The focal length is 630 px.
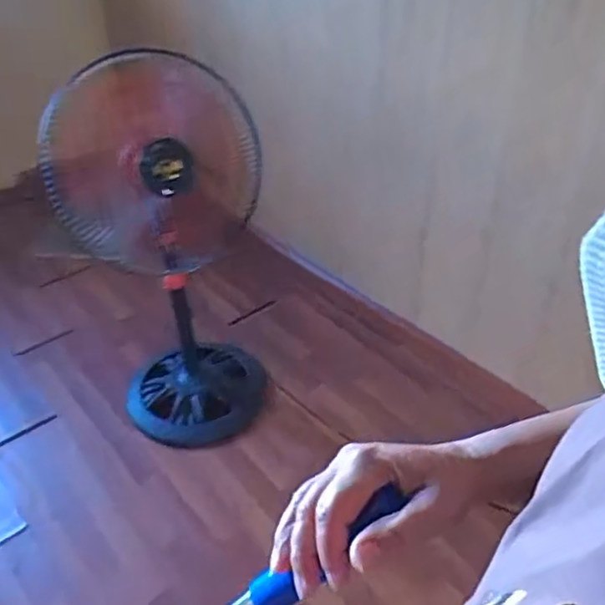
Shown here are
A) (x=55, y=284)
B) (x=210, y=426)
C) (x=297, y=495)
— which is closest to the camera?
(x=297, y=495)

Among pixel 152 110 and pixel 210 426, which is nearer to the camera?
pixel 152 110

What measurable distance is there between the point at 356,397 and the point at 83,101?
1.17 m

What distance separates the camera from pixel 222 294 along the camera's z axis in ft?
6.83

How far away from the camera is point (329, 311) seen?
2.09 m

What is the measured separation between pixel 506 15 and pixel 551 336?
3.083ft

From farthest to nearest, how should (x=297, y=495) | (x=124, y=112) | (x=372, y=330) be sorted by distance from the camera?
(x=372, y=330) → (x=124, y=112) → (x=297, y=495)

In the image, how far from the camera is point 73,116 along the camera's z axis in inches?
49.24

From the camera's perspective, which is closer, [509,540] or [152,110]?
[509,540]

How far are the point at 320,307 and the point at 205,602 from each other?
0.99 meters

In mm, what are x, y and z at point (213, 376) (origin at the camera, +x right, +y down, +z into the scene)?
(-256, 213, 1803)

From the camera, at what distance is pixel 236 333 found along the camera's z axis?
2030 millimetres

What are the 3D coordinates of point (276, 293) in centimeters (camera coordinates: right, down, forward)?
(-9.0, -3.0, 215.0)

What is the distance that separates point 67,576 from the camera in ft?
4.69

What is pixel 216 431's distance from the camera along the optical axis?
1.71 meters

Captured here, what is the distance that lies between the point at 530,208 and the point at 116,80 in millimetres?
1050

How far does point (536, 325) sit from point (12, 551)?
1.51 m

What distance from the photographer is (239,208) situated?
1914 millimetres

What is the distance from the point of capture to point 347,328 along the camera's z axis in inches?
78.38

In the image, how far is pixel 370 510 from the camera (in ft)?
1.20

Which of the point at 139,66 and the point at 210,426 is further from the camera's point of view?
the point at 210,426

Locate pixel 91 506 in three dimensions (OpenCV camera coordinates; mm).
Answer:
(-529, 512, 1570)

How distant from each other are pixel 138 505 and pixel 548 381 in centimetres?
126.6
